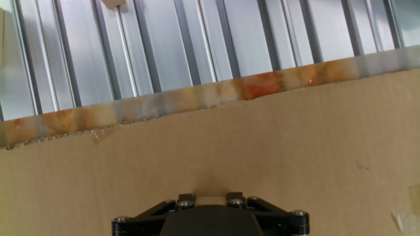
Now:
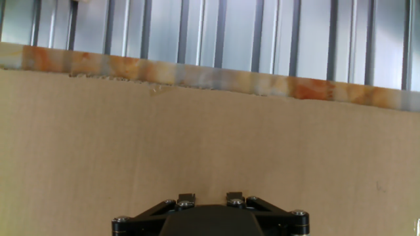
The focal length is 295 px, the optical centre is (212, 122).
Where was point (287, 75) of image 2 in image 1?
[231, 77]
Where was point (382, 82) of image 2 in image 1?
[332, 54]
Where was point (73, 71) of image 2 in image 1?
[10, 143]
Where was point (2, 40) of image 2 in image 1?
out of view
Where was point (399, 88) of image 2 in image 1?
[352, 55]
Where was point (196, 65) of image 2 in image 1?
[134, 95]
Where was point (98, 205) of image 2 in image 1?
out of view
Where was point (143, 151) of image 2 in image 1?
[105, 204]
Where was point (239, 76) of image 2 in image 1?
[182, 94]
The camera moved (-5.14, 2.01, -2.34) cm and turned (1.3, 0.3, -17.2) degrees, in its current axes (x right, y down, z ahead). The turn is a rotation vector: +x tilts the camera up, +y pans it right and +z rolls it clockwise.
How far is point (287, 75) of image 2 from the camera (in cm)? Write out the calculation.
In image 1: (231, 77)
Lens distortion: small
Without the rotation = (231, 77) rotated by (-1.3, -0.3, 17.2) degrees = (241, 91)
Shift in x = 241 − 287 = -46 px
Pixels from centre = 241 − 212 = 29 px
Depth = (focal length × move right − pixels from centre × move ahead) / shift = (295 × (-5.14) − 29 × (-2.34)) / (-46) = (-1516.3 − (-67.86)) / (-46) = -1448.44 / (-46) = 31.5 cm
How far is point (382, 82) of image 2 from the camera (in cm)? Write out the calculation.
In image 1: (332, 54)
Lens distortion: small
Without the rotation = (332, 54) rotated by (-1.3, -0.3, 17.2) degrees = (343, 99)
Shift in x = 343 − 382 = -39 px
Pixels from centre = 343 − 212 = 131 px
Depth = (focal length × move right − pixels from centre × move ahead) / shift = (295 × (-5.14) − 131 × (-2.34)) / (-39) = (-1516.3 − (-306.54)) / (-39) = -1209.76 / (-39) = 31.0 cm
